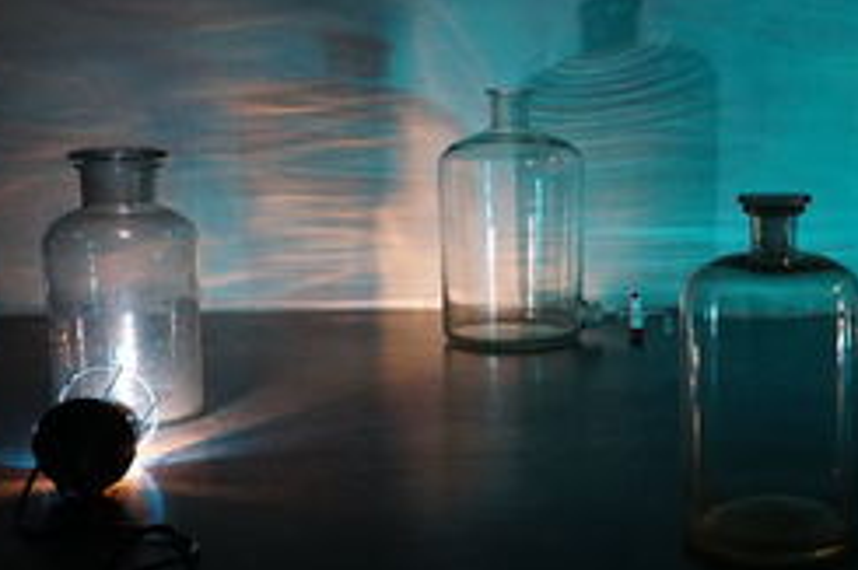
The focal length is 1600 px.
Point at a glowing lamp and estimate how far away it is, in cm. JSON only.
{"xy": [92, 431], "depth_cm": 166.8}
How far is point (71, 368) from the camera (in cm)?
208.2
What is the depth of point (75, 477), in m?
1.649
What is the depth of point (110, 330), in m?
2.099
